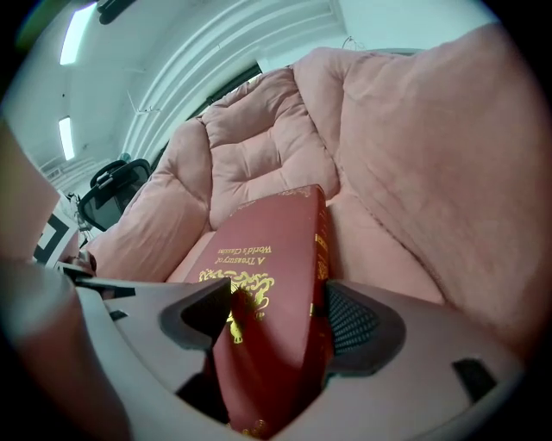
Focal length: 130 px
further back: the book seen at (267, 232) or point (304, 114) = point (304, 114)
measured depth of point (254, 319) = 75mm
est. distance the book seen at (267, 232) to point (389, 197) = 123mm
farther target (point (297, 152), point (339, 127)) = point (297, 152)
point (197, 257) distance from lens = 231mm
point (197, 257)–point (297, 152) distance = 314mm
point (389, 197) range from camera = 100mm
